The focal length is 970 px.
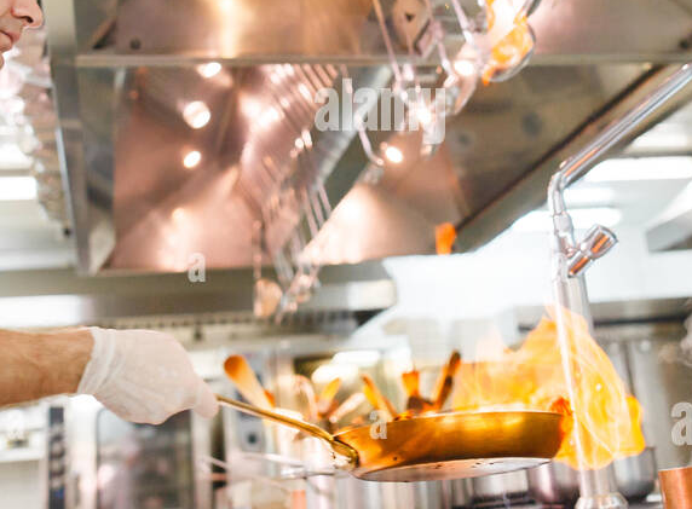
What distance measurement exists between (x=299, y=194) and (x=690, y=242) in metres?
2.11

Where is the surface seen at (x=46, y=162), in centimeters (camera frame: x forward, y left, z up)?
(301, 93, 29)

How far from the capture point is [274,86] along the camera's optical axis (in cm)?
278

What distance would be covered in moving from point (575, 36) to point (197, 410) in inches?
56.9

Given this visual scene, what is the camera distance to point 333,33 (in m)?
2.14

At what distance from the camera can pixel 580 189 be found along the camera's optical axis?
6.11 m

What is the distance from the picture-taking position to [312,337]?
5749mm

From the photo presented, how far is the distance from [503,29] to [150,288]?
4237mm

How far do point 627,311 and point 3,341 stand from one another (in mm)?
4156

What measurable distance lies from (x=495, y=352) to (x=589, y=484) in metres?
0.52

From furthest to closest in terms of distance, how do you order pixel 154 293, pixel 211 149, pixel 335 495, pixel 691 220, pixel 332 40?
pixel 154 293
pixel 691 220
pixel 211 149
pixel 332 40
pixel 335 495

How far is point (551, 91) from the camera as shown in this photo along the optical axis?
2408 millimetres

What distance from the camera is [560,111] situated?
2.54 m

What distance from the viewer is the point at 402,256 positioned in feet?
11.9

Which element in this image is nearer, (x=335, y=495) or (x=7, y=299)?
(x=335, y=495)

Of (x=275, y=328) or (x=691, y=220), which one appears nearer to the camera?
(x=691, y=220)

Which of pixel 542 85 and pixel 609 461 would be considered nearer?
pixel 609 461

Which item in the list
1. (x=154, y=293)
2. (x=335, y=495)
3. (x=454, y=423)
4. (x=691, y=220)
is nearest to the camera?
(x=454, y=423)

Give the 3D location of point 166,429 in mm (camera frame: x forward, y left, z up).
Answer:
(5576, 1005, -974)

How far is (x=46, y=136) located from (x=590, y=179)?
12.8 feet

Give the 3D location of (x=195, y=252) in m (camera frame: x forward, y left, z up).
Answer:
(3.85, 0.59, 0.02)

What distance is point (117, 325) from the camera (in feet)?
18.7

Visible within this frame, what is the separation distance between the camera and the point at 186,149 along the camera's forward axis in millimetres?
3242
